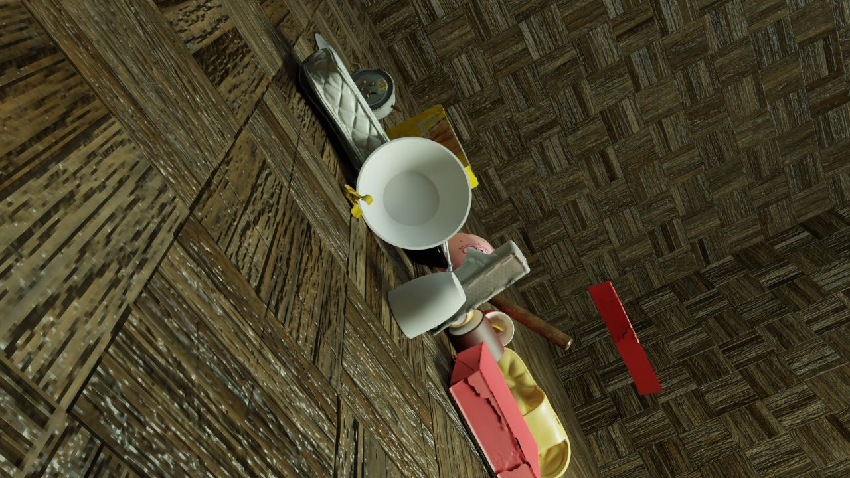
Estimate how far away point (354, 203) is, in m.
0.838
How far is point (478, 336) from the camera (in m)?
1.062
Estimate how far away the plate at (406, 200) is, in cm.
92.9
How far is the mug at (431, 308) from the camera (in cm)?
83.9
